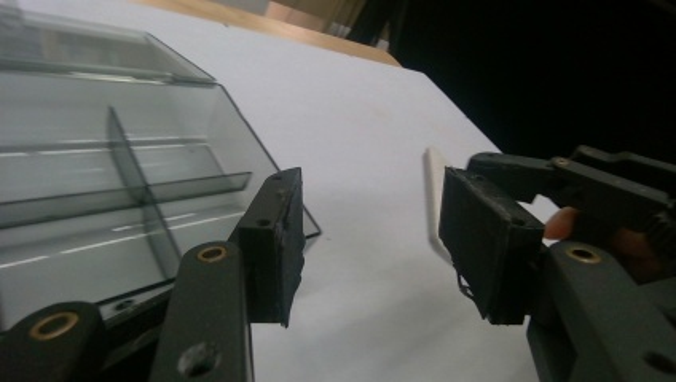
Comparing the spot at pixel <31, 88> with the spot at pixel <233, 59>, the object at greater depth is the spot at pixel <233, 59>.
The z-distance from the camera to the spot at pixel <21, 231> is one hundred forty-six millimetres.
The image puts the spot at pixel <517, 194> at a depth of one hundred seventy-seven millimetres.
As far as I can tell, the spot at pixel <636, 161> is one hundred sixty-nine millimetres from the camera.
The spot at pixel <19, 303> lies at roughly one hundred thirty-two millimetres from the camera.
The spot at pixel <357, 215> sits two hundred seventy-five millimetres from the camera.
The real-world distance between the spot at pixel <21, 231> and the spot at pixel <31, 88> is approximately sixty-nine millimetres.
